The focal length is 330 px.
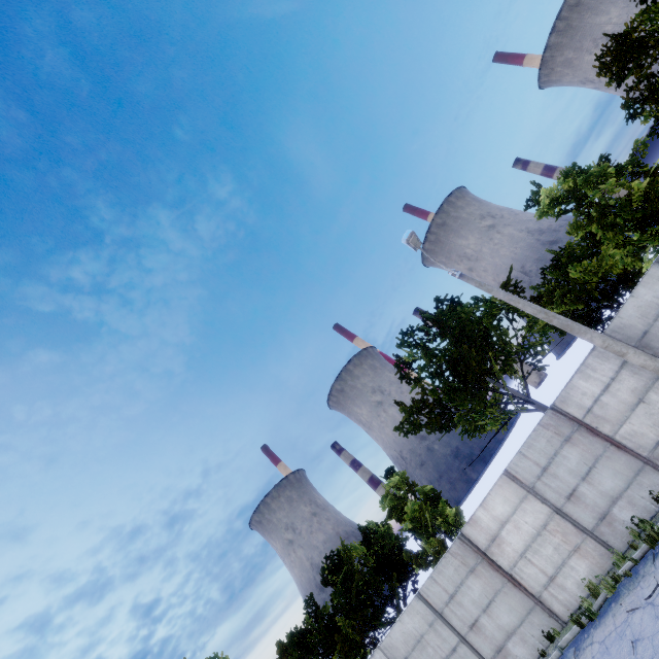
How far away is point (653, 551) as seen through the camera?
908 cm

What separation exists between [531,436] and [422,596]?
290 inches

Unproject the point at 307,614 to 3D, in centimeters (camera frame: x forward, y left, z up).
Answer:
(1864, 125, -1611)

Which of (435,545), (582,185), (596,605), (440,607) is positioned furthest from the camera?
(435,545)

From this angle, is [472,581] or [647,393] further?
[472,581]

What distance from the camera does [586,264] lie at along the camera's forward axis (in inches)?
582

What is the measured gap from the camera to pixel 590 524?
418 inches

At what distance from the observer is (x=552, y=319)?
10.7 m

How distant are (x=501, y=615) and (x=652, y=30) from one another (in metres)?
24.5

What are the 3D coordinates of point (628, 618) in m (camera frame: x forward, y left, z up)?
(8.37, -7.60, -7.33)

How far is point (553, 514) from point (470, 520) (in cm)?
273

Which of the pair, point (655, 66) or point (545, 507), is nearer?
point (545, 507)

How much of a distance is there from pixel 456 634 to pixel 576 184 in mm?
17909

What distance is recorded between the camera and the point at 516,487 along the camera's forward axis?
38.4ft

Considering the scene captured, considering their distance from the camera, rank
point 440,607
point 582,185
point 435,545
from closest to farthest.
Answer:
point 440,607, point 582,185, point 435,545

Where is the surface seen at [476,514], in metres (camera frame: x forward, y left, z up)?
(12.18, -5.42, -6.83)

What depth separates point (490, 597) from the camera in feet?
37.9

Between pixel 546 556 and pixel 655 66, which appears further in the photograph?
pixel 655 66

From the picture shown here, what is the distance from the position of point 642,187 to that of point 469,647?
17348 millimetres

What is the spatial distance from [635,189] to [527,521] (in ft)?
40.6

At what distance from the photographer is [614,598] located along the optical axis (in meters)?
9.30

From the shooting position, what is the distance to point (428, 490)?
18.5m

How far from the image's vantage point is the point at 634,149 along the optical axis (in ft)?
41.0
